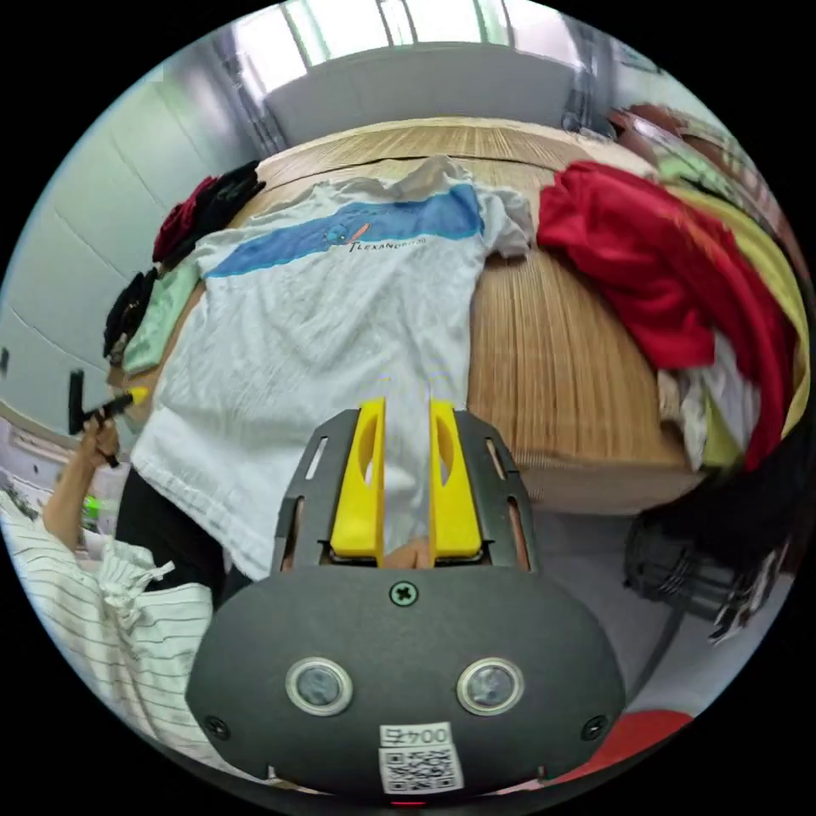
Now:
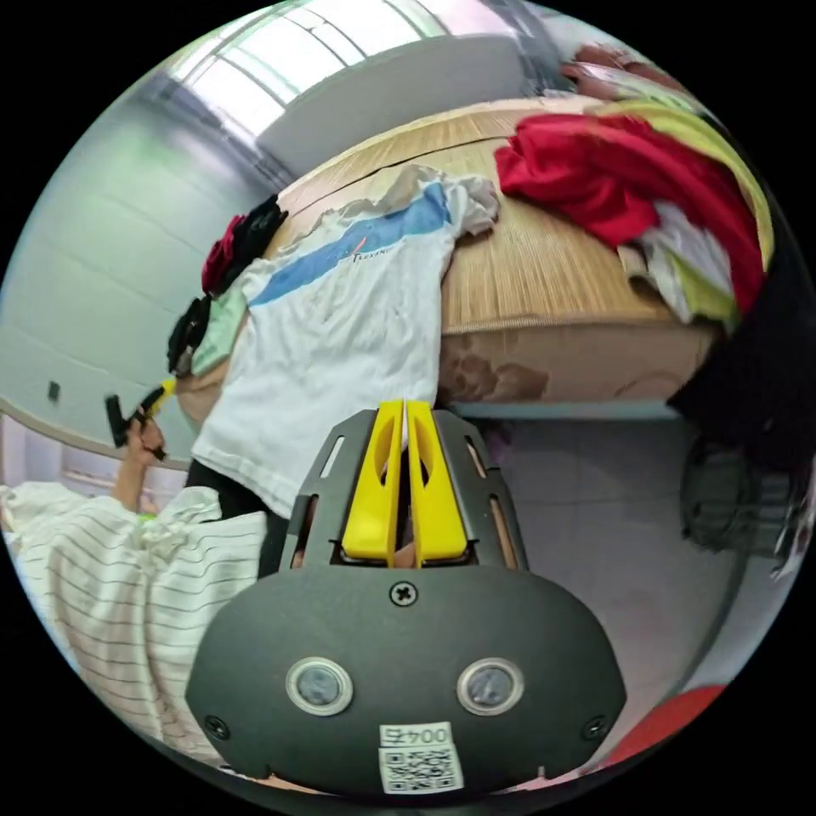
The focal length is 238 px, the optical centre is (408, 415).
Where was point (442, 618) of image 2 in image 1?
on the gripper
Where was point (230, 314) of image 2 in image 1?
[171, 303]
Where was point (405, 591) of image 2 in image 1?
on the gripper
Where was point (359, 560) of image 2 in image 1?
on the gripper
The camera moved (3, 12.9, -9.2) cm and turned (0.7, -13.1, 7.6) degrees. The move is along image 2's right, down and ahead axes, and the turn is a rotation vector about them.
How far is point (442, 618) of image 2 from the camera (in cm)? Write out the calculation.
Same point in image 1: it moves with the camera, so can't triangulate
Depth ≈ 4.0 cm
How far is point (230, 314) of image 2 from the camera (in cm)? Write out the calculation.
Same point in image 1: (171, 303)
Lens distortion: too large to triangulate
Depth ≈ 70.4 cm
